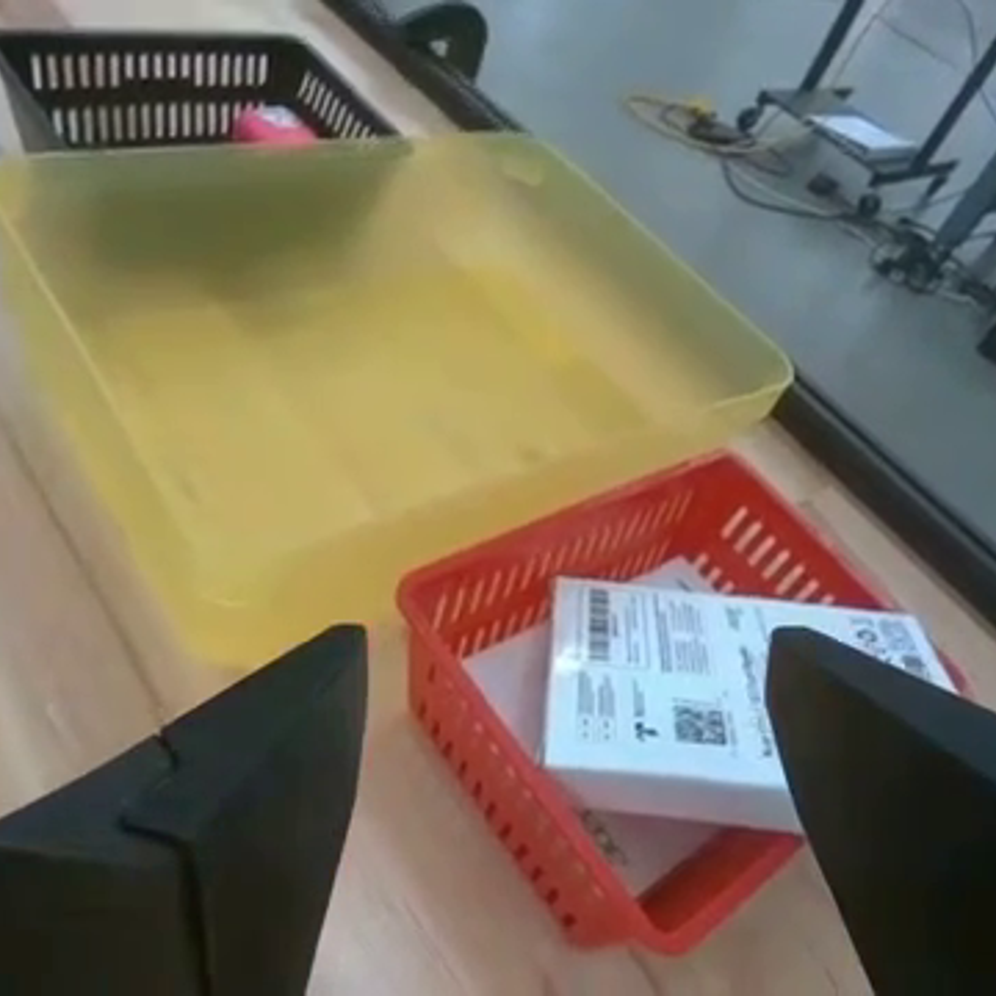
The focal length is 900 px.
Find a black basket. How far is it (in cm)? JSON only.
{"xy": [153, 81], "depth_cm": 42.2}
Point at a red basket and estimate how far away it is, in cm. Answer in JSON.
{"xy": [513, 748], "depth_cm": 22.1}
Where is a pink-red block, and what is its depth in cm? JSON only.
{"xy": [258, 123], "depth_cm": 42.8}
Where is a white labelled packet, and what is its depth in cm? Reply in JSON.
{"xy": [690, 679], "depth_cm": 25.0}
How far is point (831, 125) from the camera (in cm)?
309.0
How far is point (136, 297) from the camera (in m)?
0.362
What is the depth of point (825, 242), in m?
2.787
